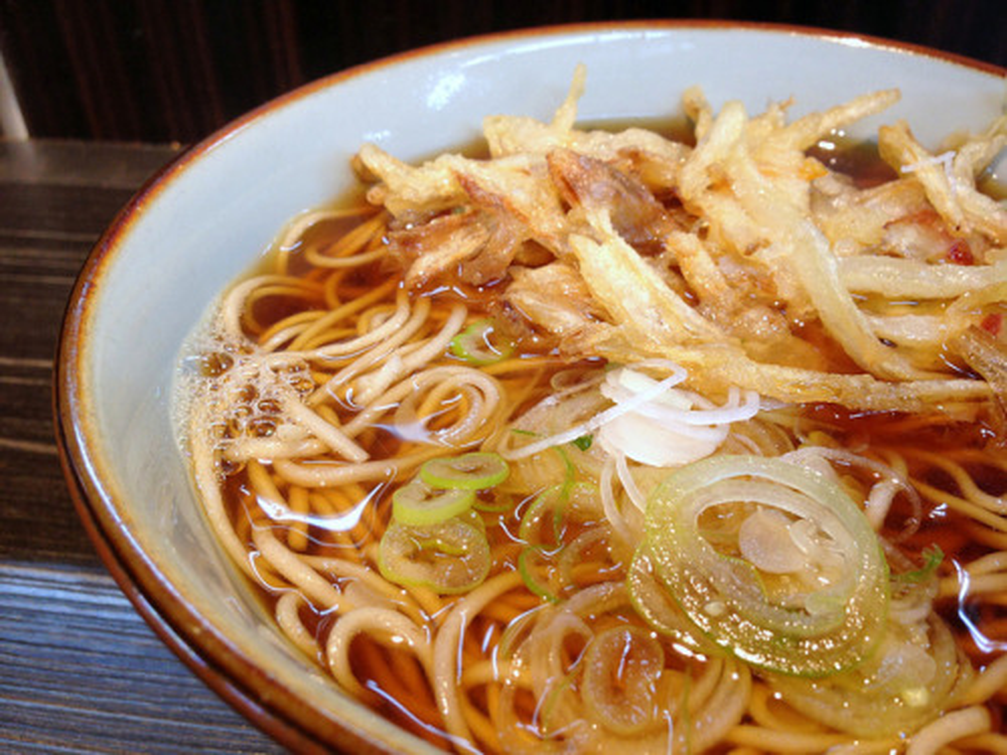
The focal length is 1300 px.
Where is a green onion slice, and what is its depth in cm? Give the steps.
Location: (758, 572)
Edge pixels: (659, 486), (879, 641)
Span in pixels = √((879 - 659)² + (641 - 486)²) = 269 px
Real span ≈ 3.0 cm
Depth = focal length × real span / span in pixels = 1300 × 3.0 / 269 = 14.5 cm
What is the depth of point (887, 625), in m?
0.14
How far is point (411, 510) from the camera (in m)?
0.15
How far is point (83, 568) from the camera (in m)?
0.19
